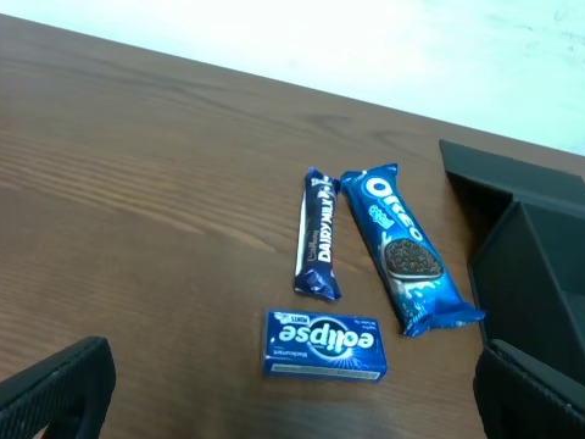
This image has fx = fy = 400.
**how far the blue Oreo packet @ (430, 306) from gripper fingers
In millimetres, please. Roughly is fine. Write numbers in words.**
Two hundred two millimetres

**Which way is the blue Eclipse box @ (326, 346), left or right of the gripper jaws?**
Right

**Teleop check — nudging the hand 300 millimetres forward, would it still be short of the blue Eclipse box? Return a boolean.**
False

